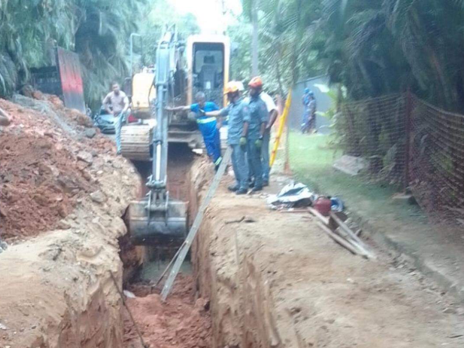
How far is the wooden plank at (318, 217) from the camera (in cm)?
800.0
